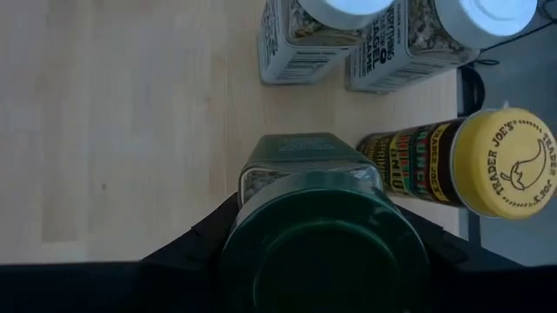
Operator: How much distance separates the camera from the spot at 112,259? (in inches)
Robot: 12.3
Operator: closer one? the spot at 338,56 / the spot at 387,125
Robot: spot at 338,56
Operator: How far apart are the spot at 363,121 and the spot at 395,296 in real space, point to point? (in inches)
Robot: 6.9
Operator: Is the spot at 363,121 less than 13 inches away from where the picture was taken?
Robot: Yes.
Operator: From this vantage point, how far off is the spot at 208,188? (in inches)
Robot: 13.4
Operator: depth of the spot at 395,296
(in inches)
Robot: 2.4
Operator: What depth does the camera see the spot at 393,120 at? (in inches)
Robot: 8.9
